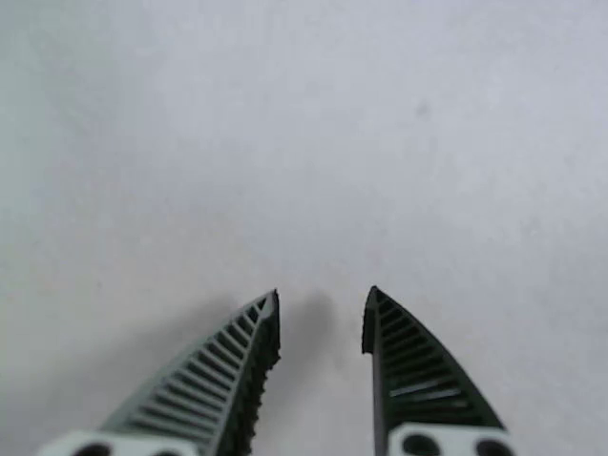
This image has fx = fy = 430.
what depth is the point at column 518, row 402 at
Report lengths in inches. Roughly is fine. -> Close to 5 inches.
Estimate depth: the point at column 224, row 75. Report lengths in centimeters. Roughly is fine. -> The camera is 14 centimeters from the point at column 224, row 75.
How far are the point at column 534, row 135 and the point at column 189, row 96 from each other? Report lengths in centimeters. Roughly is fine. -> 11 centimeters or so.
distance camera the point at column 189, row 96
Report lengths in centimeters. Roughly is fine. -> The camera is 14 centimeters from the point at column 189, row 96.
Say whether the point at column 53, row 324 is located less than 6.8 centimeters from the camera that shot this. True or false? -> false
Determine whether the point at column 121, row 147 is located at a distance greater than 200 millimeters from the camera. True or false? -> false
